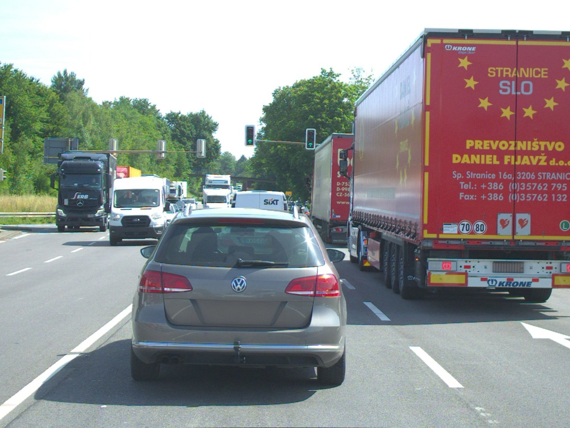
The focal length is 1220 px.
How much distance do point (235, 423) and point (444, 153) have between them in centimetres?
873

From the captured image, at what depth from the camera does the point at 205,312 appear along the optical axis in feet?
29.9

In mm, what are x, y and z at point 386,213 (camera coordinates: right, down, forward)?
(1988, -19, 23873)

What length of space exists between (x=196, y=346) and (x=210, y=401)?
0.60 meters

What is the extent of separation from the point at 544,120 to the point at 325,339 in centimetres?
858

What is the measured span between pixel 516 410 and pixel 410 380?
5.46ft

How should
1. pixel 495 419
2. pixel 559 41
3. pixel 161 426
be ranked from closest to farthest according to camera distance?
pixel 161 426 → pixel 495 419 → pixel 559 41

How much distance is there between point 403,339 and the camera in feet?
46.1

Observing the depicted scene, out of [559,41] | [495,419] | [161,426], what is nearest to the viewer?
[161,426]

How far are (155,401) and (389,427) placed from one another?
75.1 inches

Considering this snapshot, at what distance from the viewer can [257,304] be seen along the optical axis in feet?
29.7

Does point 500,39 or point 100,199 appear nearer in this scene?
point 500,39

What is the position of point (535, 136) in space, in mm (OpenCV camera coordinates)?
(3436, -1049, 16735)

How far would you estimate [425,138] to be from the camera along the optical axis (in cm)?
1781

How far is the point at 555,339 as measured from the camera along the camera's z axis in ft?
47.0

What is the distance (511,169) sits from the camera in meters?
16.8

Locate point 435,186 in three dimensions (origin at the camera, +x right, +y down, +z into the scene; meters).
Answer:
(2.03, -0.38, 16.51)

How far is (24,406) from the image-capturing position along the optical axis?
8960 millimetres

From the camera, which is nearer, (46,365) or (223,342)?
(223,342)

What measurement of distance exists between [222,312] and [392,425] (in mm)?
1566

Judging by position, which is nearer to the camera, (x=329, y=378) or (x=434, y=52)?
(x=329, y=378)

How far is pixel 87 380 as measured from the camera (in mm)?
10215

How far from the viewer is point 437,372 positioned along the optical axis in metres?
11.2
